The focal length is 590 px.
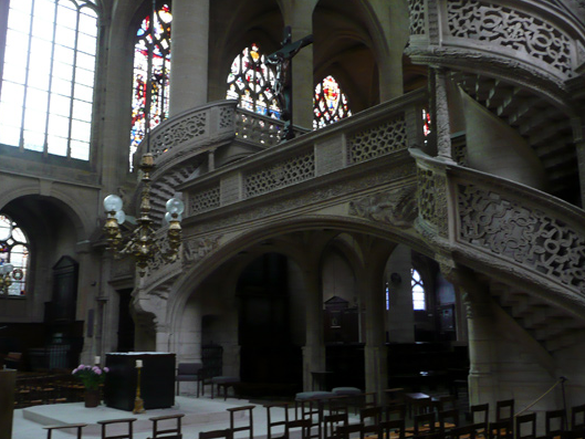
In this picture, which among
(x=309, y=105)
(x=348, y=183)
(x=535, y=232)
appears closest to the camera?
(x=535, y=232)

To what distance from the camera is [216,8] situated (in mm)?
21770

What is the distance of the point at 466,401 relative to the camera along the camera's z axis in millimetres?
13361

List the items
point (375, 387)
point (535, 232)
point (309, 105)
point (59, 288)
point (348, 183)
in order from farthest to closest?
point (59, 288), point (309, 105), point (375, 387), point (348, 183), point (535, 232)

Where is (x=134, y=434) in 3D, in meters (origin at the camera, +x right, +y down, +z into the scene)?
(-2.06, 2.79, 7.78)

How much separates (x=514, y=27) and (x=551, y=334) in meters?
3.57

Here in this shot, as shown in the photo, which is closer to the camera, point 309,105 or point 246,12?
point 309,105

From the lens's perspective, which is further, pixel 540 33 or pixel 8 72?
pixel 8 72

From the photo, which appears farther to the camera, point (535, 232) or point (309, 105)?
point (309, 105)

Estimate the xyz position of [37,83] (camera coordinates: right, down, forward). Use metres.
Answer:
(-8.39, -4.47, 19.65)

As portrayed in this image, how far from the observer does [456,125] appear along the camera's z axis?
59.0ft

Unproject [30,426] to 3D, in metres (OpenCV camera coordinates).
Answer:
(-3.76, 2.97, 8.61)

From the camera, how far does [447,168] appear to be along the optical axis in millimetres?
6650

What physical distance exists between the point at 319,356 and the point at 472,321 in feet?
22.3

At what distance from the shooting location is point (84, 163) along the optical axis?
20366 mm

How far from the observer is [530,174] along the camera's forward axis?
24.2 ft

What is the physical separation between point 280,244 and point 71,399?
5323 mm

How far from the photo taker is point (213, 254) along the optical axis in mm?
12326

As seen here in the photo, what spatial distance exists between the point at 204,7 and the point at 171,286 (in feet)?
23.9

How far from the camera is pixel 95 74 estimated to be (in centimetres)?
2089

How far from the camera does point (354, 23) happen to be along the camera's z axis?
906 inches

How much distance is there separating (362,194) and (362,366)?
660 centimetres

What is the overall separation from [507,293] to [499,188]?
1.19 meters
